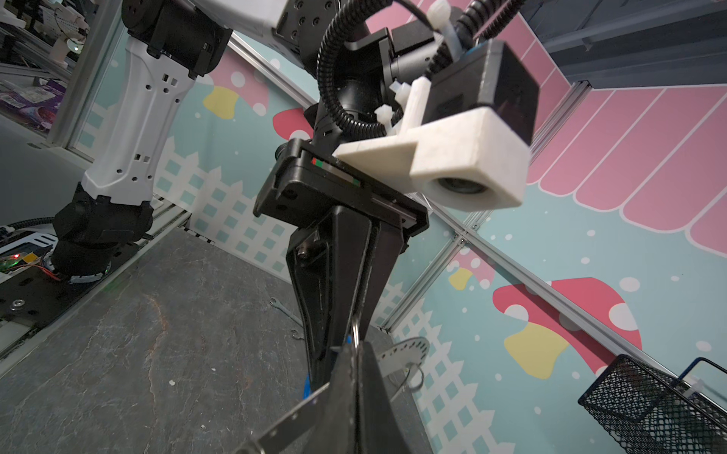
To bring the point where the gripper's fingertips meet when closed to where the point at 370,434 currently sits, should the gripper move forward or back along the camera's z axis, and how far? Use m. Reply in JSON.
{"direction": "back", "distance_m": 0.036}

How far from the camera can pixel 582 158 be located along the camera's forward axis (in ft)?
2.214

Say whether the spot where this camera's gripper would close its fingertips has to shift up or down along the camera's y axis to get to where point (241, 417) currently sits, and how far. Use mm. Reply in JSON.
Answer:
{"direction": "down", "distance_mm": 229}

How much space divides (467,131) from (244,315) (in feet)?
1.891

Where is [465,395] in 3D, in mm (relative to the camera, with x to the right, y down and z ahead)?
(263, 405, 615)

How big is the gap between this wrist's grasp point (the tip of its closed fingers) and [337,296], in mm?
31

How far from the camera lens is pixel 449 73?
93mm

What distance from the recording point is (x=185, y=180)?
66.5 centimetres

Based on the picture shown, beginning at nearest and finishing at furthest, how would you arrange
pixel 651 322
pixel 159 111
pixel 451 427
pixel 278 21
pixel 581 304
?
pixel 278 21 → pixel 159 111 → pixel 651 322 → pixel 581 304 → pixel 451 427

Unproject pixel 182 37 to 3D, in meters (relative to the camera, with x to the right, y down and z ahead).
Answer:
(-0.209, -0.202, 0.303)

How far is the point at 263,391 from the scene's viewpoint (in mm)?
433

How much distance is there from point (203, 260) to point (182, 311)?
0.500 feet

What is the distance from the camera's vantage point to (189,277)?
52.5 centimetres

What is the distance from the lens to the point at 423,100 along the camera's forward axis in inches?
3.98

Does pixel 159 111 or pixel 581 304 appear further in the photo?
pixel 581 304

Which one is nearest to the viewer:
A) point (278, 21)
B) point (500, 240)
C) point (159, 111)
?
point (278, 21)

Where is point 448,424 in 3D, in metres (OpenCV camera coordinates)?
(0.219, 0.467, 0.613)

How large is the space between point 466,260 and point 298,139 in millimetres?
797

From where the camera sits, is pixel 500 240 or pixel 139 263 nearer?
pixel 139 263

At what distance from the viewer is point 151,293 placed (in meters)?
0.442

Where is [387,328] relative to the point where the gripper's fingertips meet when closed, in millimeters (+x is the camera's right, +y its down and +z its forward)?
(112, 323, 822)

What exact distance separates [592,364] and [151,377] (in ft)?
2.384

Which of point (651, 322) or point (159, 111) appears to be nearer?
point (159, 111)

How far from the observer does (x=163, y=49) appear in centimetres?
30.9

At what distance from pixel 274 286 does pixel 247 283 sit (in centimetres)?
8.1

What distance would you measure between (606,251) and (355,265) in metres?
0.672

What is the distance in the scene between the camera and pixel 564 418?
1.516 ft
